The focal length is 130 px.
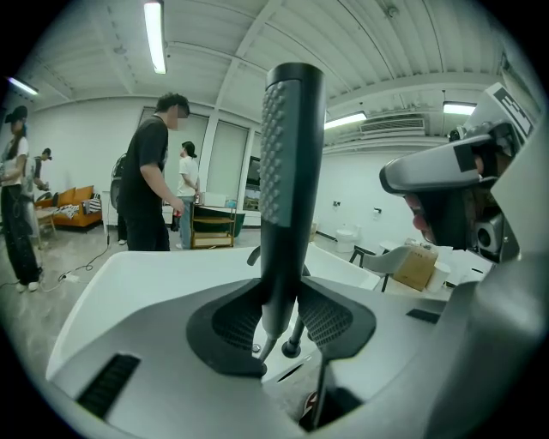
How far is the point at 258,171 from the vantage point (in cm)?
340.5

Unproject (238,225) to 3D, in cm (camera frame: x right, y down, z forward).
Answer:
(-75.9, 14.9, 254.6)

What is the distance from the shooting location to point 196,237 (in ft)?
5.981

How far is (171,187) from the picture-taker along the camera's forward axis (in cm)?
231.4

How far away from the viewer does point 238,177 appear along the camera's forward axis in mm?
3157

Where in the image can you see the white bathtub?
[146,275]

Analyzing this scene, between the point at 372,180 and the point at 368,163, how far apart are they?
46.4cm

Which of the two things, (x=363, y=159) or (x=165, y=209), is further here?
(x=363, y=159)

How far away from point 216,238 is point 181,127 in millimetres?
2533

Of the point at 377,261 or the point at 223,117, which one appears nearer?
the point at 377,261

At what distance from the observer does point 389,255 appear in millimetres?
785

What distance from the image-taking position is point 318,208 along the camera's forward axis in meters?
3.980

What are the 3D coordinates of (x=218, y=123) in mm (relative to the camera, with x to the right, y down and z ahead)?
(-1352, -2238, 2503)

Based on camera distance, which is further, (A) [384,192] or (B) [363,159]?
(B) [363,159]

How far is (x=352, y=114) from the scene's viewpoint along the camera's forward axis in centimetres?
167.4

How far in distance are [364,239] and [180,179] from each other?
385.5cm

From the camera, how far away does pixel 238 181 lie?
3.182 m

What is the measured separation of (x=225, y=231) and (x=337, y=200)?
9.908 ft
